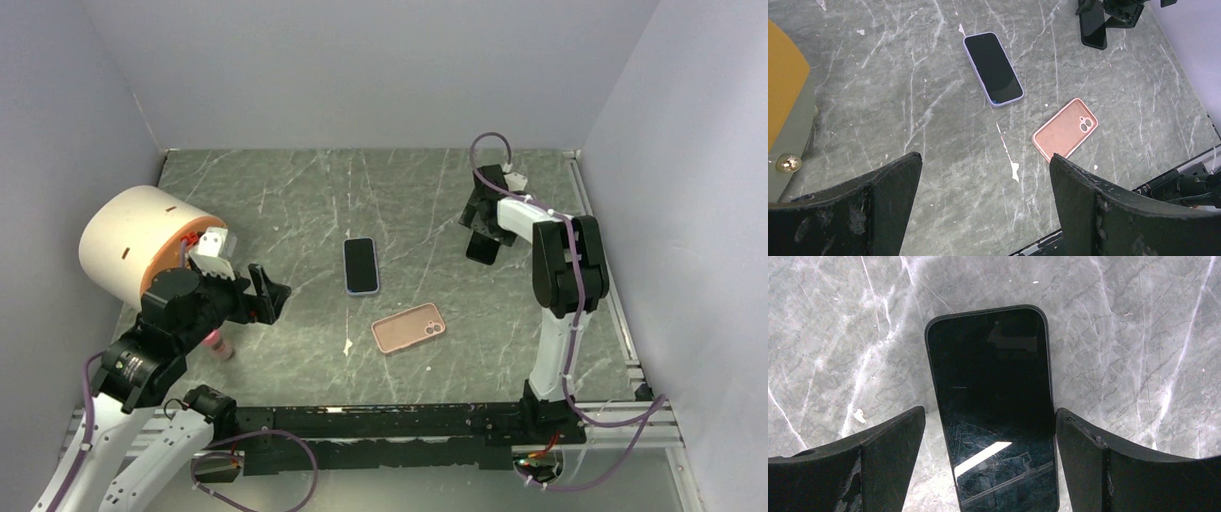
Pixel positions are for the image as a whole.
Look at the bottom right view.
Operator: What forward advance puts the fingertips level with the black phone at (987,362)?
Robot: 19 mm.
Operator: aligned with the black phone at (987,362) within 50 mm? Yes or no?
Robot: Yes.
